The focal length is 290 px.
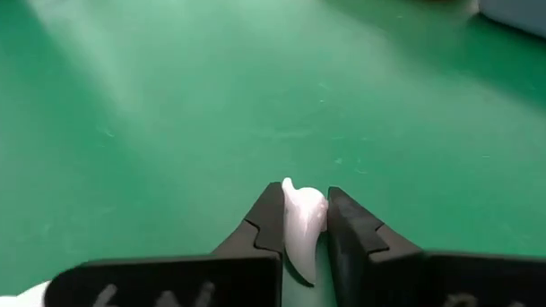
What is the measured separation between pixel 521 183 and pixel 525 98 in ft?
0.178

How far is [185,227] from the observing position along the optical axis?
10.4 centimetres

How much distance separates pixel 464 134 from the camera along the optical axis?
0.125 meters

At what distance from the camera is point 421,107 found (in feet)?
0.445

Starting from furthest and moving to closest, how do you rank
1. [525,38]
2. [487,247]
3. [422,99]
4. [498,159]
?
1. [525,38]
2. [422,99]
3. [498,159]
4. [487,247]

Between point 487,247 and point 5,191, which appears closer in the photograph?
point 487,247

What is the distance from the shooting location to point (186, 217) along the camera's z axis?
0.349ft

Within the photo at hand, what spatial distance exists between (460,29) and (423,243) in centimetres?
14.8

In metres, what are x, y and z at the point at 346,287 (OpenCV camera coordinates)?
(0.019, 0.036, 0.077)

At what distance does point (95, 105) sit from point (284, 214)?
116mm

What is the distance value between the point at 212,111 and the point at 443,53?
0.132m

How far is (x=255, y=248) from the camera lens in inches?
2.48

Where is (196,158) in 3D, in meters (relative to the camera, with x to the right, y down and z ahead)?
(-0.032, 0.002, 0.123)

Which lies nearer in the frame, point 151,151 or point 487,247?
point 487,247

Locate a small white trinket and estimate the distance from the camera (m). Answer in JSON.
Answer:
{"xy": [300, 217], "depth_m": 0.092}

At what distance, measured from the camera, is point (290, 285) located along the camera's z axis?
0.284ft

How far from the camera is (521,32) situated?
17.2 centimetres

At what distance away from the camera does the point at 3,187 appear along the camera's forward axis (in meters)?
0.119
